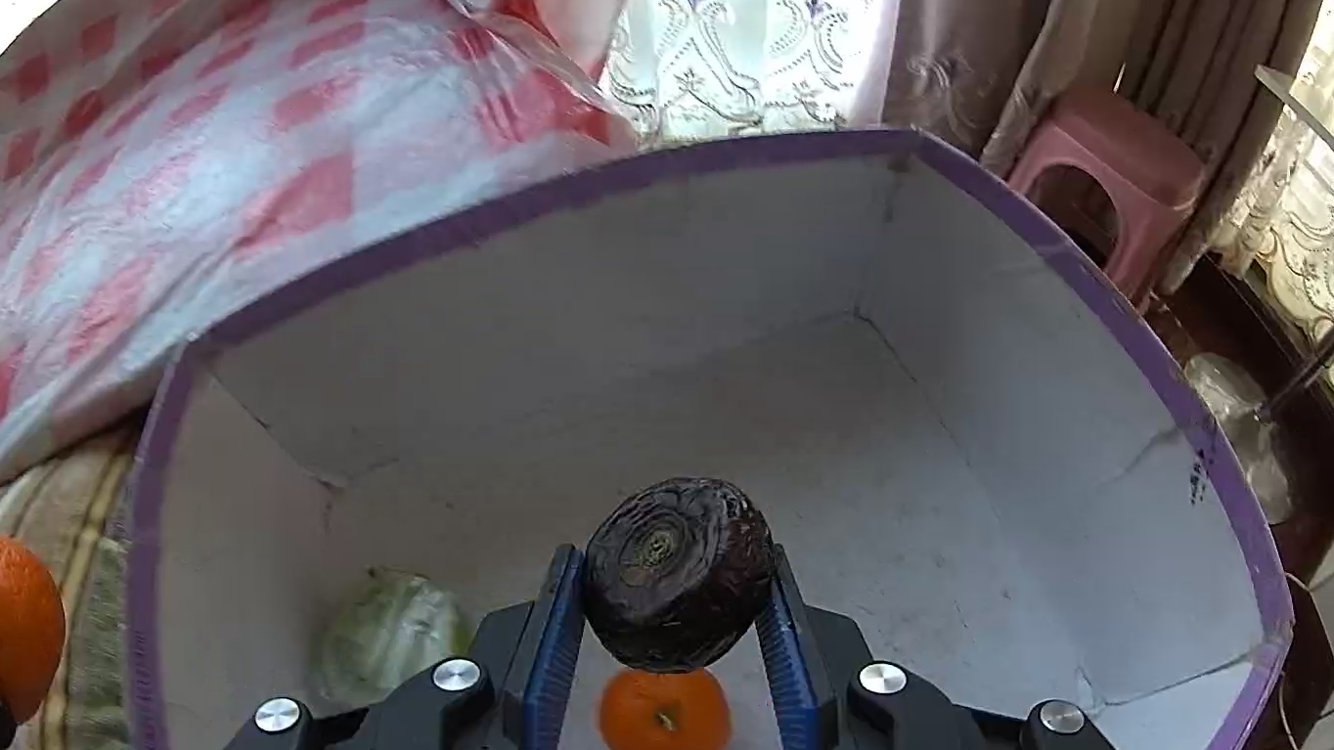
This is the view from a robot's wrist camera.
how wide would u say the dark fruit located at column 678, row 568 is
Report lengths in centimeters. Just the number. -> 3.5
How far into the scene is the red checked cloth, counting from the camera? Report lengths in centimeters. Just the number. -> 29.6
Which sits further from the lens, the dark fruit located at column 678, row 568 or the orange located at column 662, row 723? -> orange
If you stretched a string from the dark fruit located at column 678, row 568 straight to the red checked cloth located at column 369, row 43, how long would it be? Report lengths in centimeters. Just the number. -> 38.0
